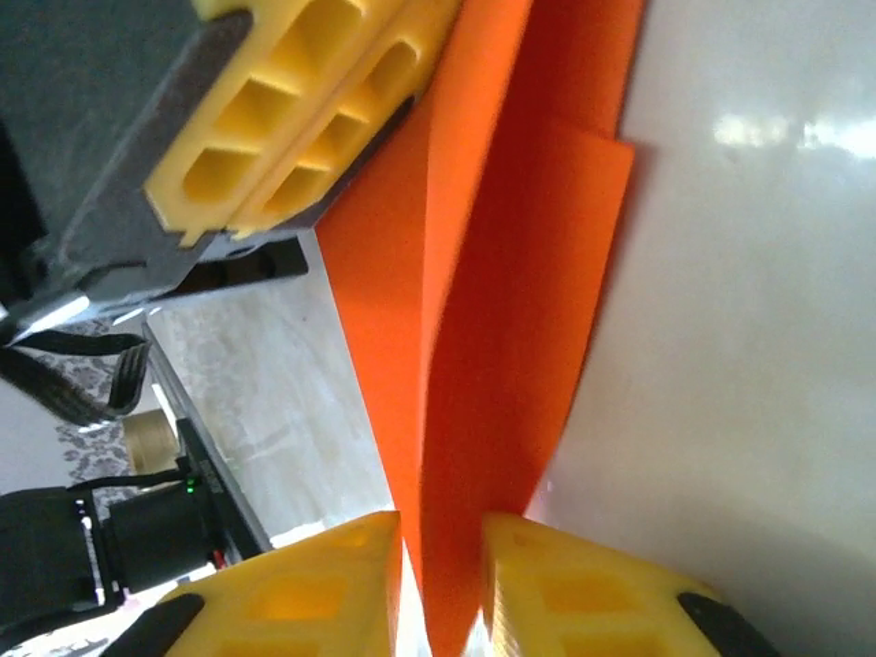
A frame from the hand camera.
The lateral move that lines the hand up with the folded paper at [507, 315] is 1.0 cm to the right.
